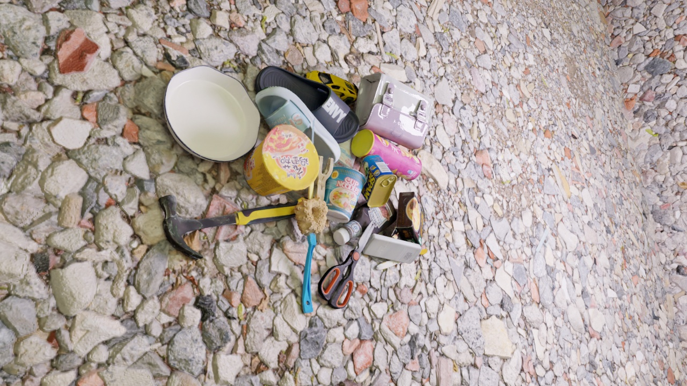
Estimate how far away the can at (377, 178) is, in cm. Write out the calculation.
Edge pixels: (378, 155), (377, 207)
True span across the line of sight ~ 12.4 cm
Apparent span = sqrt((378 - 377)**2 + (207 - 155)**2) = 52 px
Focal length ~ 490 px
Distance = focal length * true span / apparent span = 490 * 12.4 / 52 = 116.8 cm
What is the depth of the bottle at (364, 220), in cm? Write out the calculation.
Edge pixels: (333, 232), (395, 211)
True span across the line of sight ~ 15.9 cm
Apparent span = sqrt((395 - 333)**2 + (232 - 211)**2) = 65 px
Distance = focal length * true span / apparent span = 490 * 15.9 / 65 = 119.9 cm
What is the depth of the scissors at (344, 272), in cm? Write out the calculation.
Edge pixels: (371, 222), (334, 308)
True span across the line of sight ~ 21.5 cm
Apparent span = sqrt((371 - 334)**2 + (308 - 222)**2) = 94 px
Distance = focal length * true span / apparent span = 490 * 21.5 / 94 = 112.1 cm
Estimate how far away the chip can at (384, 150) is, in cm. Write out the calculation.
Edge pixels: (352, 138), (420, 172)
True span across the line of sight ~ 19.6 cm
Apparent span = sqrt((420 - 352)**2 + (172 - 138)**2) = 76 px
Distance = focal length * true span / apparent span = 490 * 19.6 / 76 = 126.4 cm
